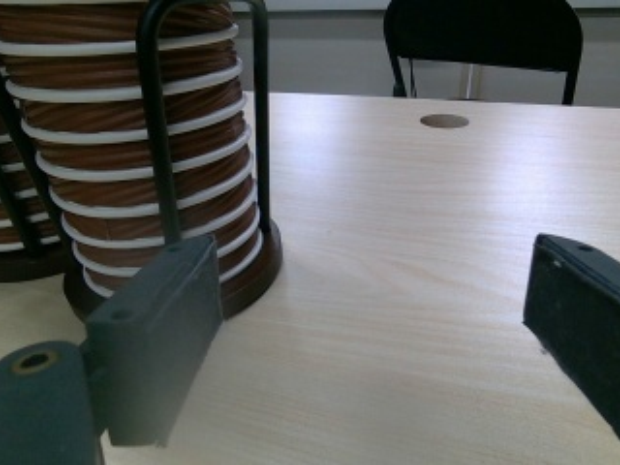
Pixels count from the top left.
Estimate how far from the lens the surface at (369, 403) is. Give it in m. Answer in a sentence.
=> In camera coordinates, the surface at (369, 403) has a depth of 0.152 meters.
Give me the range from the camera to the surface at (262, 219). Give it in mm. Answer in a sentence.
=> The camera sees the surface at (262, 219) at a depth of 224 millimeters.
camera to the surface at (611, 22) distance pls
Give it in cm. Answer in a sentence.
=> The z-distance from the camera to the surface at (611, 22) is 119.3 centimeters.
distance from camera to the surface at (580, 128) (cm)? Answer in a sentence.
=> Measured from the camera, the surface at (580, 128) is 38.3 centimeters away.
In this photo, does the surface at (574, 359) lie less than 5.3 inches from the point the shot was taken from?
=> yes
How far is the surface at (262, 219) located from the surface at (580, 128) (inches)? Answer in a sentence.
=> distance from the surface at (262, 219) to the surface at (580, 128) is roughly 13.3 inches
